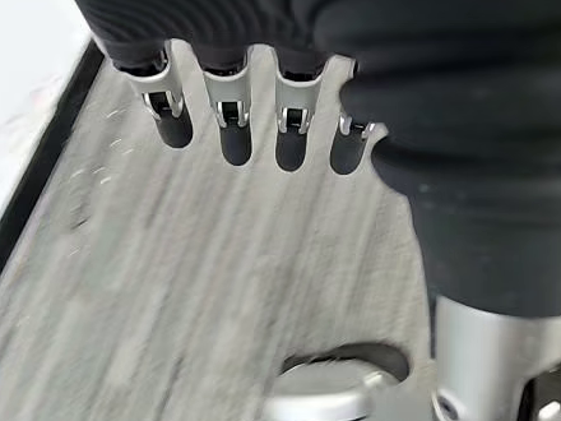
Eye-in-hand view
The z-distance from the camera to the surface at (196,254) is 63.9cm.
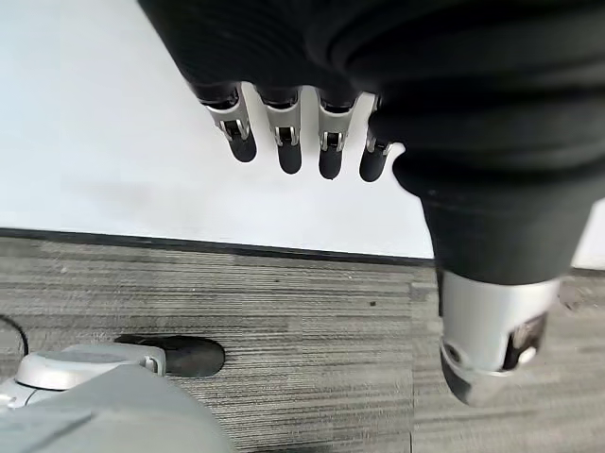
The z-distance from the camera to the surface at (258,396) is 55.4cm.
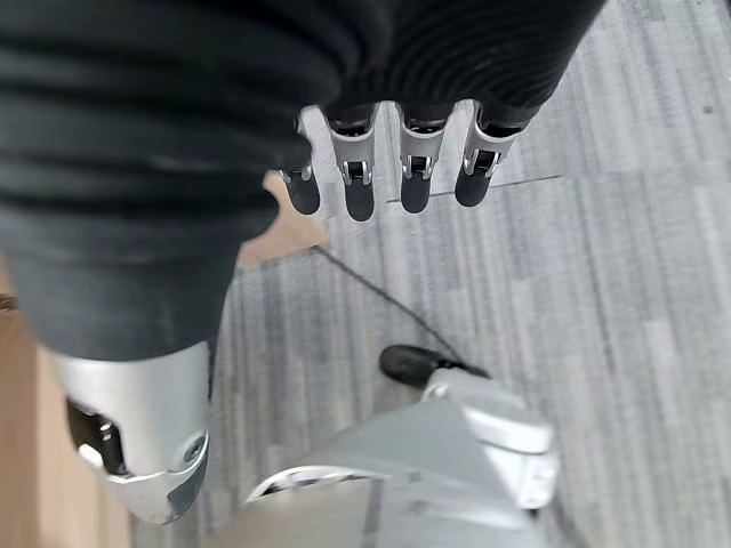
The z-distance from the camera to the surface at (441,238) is 64.7cm.
